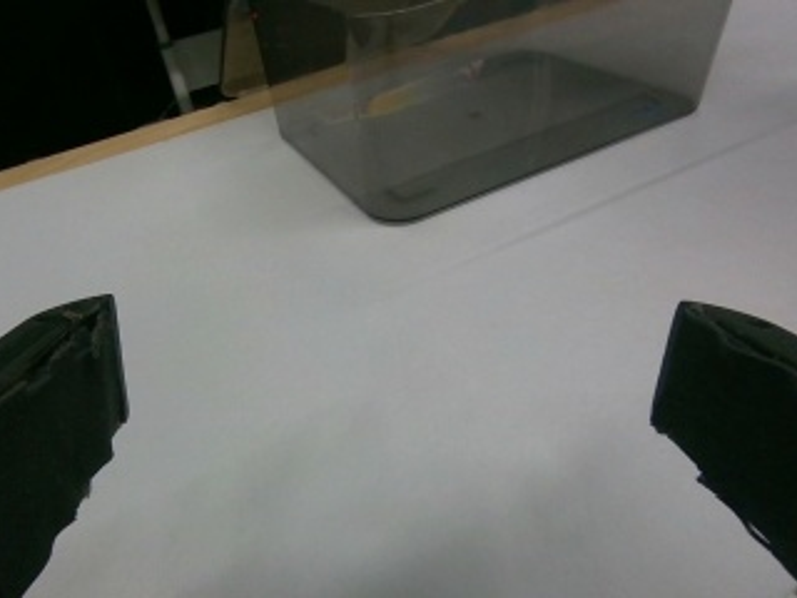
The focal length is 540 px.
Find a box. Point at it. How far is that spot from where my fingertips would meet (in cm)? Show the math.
Where the fingertips would meet: pixel (384, 335), depth ≈ 11.4 cm
Box: pixel (442, 95), depth ≈ 23.8 cm
Forward = object depth - fingertip depth = 23.8 - 11.4 = 12.4 cm
Right of the fingertips ≈ 3.6 cm
Down from the fingertips ≈ -9.7 cm
Straight-line distance = sqrt(forward^2 + right^2 + down^2) = sqrt(12.4^2 + 3.6^2 + (-9.7)^2) = 16.1 cm
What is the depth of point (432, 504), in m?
0.160
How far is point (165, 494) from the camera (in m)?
0.175
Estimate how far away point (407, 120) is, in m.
0.238
